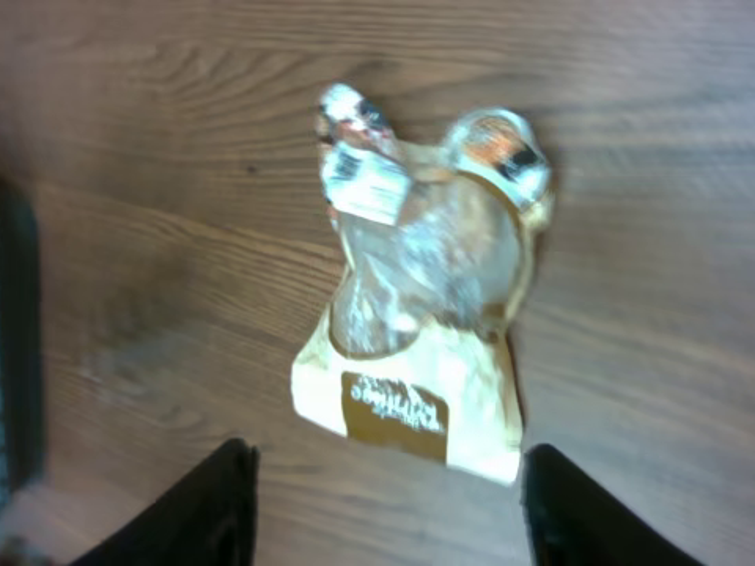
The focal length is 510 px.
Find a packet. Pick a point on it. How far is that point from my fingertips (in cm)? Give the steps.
Where the fingertips would meet: pixel (401, 468), depth: about 9.5 cm
Packet: pixel (441, 206), depth: about 27.4 cm
Ahead = object depth - fingertip depth = 27.4 - 9.5 = 17.9 cm
Right of the fingertips: about 2.1 cm
Down from the fingertips: about -7.5 cm
Straight-line distance = sqrt(ahead^2 + right^2 + down^2) = sqrt(17.9^2 + 2.1^2 + (-7.5)^2) = 19.5 cm
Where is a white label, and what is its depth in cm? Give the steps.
Pixel: (367, 183)
Opposite edges: (356, 214), (374, 152)
Size in the image = sqrt((374 - 356)^2 + (214 - 152)^2) = 65 px
Physical size: about 3.5 cm
Distance from the camera = focal length * physical size / size in the image = 510 * 3.5 / 65 = 27.5 cm
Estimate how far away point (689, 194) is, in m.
0.246
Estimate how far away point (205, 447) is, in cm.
42.8
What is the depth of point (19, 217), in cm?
45.6
